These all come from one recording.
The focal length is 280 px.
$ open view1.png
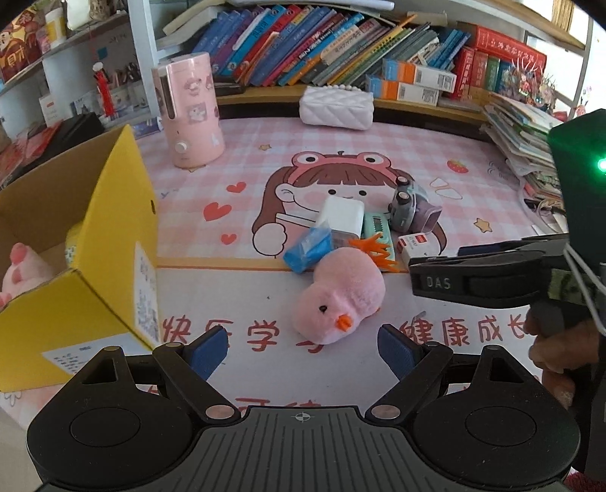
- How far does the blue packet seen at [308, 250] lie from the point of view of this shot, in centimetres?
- Around 22.5 cm
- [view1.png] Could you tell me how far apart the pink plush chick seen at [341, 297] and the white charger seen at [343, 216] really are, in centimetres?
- Around 10.2 cm
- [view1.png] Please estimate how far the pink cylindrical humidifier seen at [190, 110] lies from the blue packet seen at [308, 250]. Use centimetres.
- Around 25.5 cm
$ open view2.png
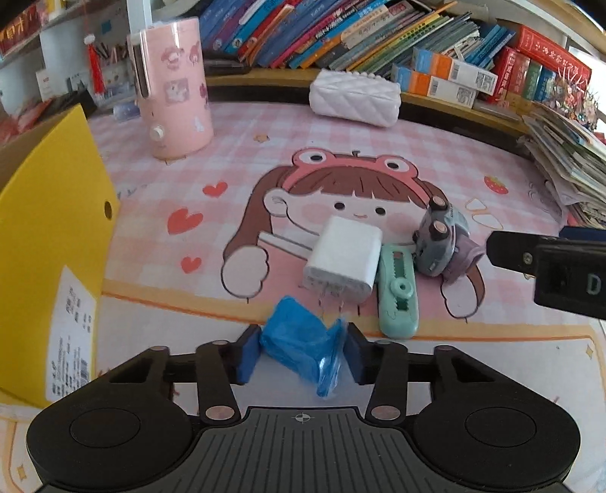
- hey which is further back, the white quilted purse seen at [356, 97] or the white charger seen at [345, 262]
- The white quilted purse
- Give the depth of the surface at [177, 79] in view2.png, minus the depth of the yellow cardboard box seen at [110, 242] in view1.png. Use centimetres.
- 6.8 cm
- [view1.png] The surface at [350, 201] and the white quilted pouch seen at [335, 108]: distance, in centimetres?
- Around 22.8 cm
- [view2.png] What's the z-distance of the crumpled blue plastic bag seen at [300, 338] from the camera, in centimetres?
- Around 13.7 cm
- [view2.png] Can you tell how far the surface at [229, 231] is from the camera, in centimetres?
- Around 22.0 cm
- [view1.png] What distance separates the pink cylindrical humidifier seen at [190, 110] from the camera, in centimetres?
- Around 30.7 cm
